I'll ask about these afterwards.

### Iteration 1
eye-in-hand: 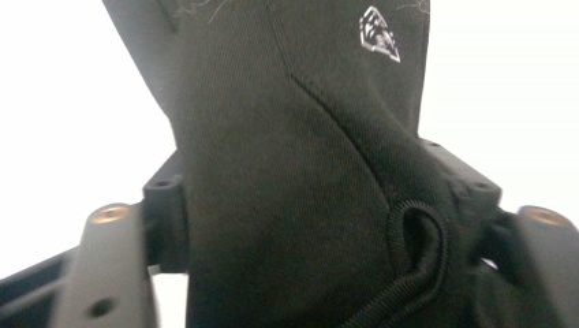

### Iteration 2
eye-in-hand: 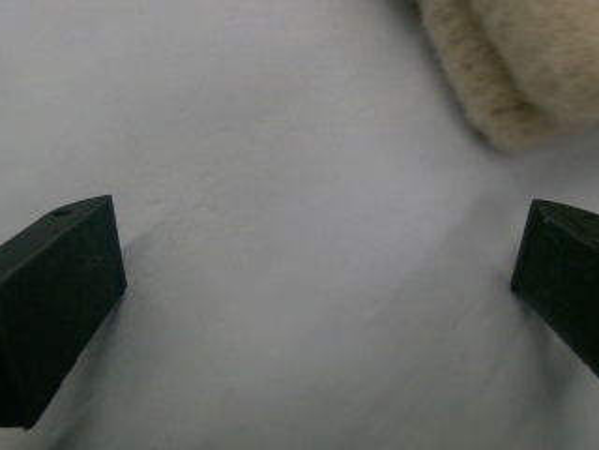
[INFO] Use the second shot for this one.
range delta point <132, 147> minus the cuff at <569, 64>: 20mm
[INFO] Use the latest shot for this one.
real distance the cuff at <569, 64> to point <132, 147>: 108mm
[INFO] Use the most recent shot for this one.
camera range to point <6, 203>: 101mm
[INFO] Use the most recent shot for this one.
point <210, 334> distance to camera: 91mm
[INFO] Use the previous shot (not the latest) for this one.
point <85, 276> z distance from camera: 57mm
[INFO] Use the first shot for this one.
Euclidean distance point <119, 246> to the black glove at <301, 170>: 44mm
